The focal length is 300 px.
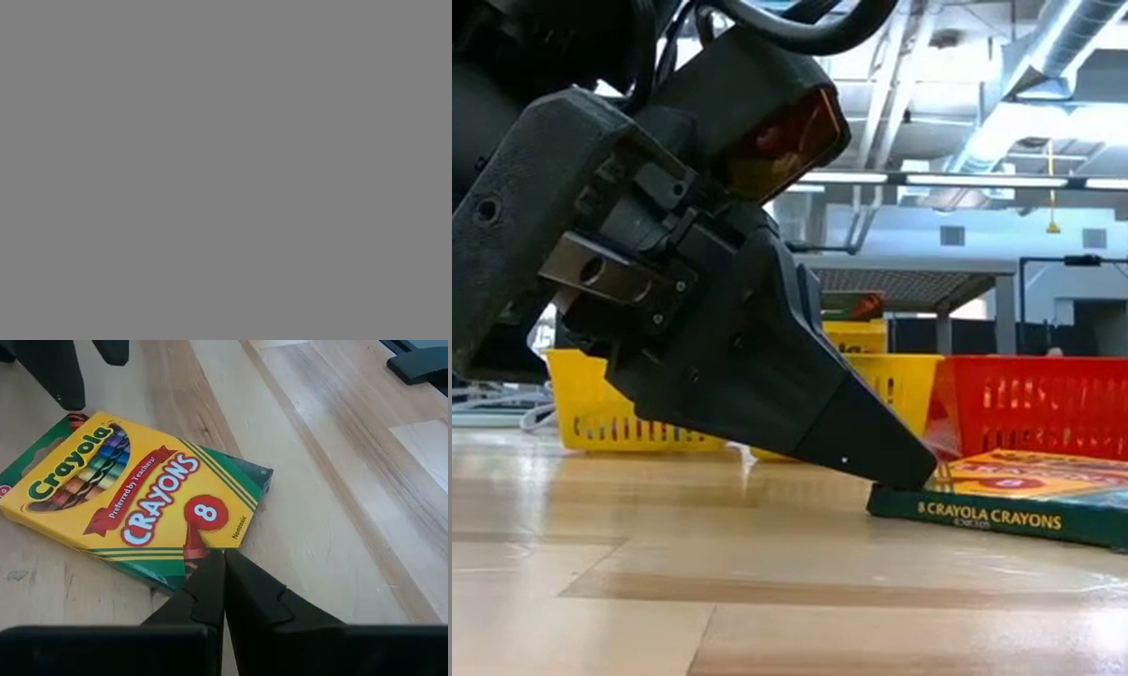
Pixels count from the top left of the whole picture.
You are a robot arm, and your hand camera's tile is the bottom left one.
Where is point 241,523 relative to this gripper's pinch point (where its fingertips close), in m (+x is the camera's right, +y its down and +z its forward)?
(0.006, -0.014, 0.013)

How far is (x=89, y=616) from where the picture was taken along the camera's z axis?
10.1cm

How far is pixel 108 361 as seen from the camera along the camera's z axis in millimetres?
128

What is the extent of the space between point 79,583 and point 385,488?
0.445 ft

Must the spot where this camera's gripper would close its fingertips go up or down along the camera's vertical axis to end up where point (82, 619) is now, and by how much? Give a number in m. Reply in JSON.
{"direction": "down", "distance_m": 0.019}

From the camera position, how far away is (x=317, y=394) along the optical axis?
0.179 metres

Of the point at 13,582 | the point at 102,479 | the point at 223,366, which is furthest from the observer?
the point at 223,366

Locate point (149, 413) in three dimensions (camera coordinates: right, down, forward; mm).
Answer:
(-40, -51, 161)

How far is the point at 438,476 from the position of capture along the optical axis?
5.89 inches

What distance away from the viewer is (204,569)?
87mm

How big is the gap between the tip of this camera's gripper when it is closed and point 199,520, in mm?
22

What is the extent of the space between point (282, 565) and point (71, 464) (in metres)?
0.102

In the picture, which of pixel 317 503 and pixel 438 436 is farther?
pixel 438 436

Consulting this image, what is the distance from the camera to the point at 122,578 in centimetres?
11.0

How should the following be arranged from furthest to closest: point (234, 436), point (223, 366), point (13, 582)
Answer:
point (223, 366) → point (234, 436) → point (13, 582)

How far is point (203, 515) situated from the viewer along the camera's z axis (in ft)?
0.405

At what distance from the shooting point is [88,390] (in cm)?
16.9

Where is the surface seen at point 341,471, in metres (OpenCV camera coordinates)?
(0.055, -0.017, 0.147)

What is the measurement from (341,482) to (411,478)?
3.3 cm

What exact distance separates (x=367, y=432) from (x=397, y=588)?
87 millimetres

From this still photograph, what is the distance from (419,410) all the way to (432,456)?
3.5 centimetres

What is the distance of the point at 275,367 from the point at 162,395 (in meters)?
0.074

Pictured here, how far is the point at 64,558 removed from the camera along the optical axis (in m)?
0.112

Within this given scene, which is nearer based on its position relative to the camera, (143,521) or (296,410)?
(143,521)

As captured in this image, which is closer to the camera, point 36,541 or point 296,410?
point 36,541

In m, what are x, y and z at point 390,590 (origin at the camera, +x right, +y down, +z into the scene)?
(0.059, 0.029, 0.111)

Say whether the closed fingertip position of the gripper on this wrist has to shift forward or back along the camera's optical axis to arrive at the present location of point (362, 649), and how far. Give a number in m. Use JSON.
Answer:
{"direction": "back", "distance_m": 0.073}
